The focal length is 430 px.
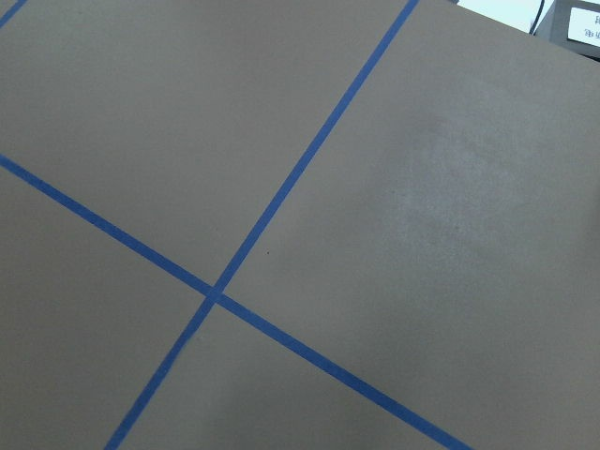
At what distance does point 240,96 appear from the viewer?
0.460 metres

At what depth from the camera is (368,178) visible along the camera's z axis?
425 millimetres

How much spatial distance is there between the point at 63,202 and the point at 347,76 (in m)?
0.318

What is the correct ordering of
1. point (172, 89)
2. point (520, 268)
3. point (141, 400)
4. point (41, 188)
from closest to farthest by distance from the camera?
point (141, 400) < point (520, 268) < point (41, 188) < point (172, 89)

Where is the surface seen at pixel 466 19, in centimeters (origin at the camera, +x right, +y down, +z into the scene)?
(18.6, -22.9, 48.3)

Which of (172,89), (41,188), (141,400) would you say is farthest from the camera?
(172,89)

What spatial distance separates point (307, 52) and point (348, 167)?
0.146 meters

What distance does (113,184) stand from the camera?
1.416ft

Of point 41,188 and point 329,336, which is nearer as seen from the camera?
point 329,336

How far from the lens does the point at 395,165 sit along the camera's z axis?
0.428 meters

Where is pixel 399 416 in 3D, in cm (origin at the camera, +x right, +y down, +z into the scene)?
(8.2, 15.9, 35.5)

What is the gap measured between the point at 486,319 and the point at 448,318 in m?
0.032

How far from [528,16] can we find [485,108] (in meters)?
0.211

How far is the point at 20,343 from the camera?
384 millimetres

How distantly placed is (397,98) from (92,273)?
348mm

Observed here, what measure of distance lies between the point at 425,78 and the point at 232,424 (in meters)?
0.386

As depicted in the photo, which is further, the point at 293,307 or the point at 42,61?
the point at 42,61

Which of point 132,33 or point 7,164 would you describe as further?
point 132,33

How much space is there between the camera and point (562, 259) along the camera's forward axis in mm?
393

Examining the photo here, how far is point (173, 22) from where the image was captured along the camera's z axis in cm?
49.5

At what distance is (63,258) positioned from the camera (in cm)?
40.8

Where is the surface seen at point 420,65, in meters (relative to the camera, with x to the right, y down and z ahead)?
(0.129, -0.170, 0.466)

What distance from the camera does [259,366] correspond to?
0.372m
